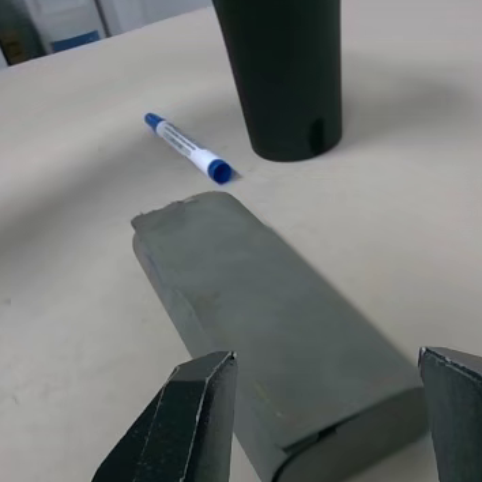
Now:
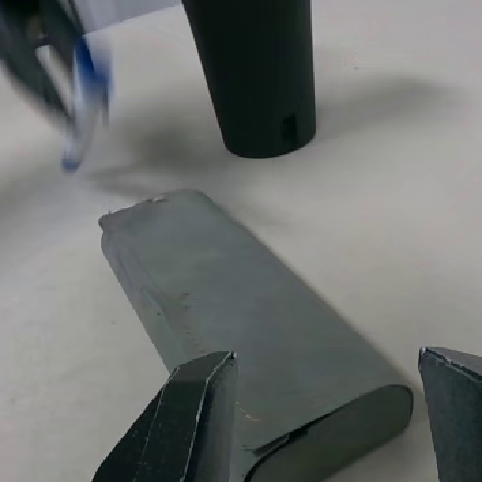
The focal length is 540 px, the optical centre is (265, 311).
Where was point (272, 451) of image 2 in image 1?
[302, 449]
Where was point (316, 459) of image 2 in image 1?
[341, 458]
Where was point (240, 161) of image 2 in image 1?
[268, 164]
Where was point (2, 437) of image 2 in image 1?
[36, 429]
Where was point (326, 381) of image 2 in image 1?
[352, 382]
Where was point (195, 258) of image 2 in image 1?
[225, 259]
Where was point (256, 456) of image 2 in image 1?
[286, 454]
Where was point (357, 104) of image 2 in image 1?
[385, 108]
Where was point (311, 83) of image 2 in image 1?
[339, 88]
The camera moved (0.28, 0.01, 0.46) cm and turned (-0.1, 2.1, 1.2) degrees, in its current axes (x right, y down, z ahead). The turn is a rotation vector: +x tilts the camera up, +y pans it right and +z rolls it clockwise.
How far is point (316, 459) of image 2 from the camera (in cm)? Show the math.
Same point in image 1: (341, 458)
Lens distortion: small
With the camera's turn undone = (341, 458) rotated by (0.1, -2.1, -1.2) degrees = (324, 455)
Parallax in x = 324 - 316 = 8 px, too small to triangulate
Estimated depth ≈ 14.6 cm
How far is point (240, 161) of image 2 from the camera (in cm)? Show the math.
Same point in image 1: (268, 164)
Lens distortion: small
With the camera's turn undone = (268, 164) rotated by (0.1, -2.1, -1.2) degrees = (245, 163)
Parallax in x = 245 - 240 = 5 px, too small to triangulate
Estimated depth ≈ 32.0 cm
